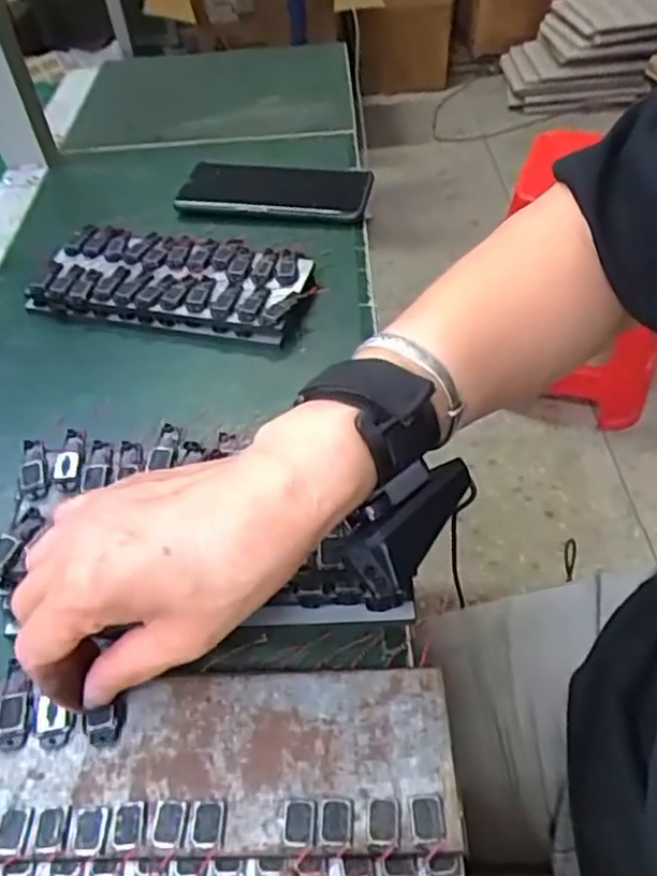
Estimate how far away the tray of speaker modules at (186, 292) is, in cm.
50.6
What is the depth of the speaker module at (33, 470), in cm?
36.2
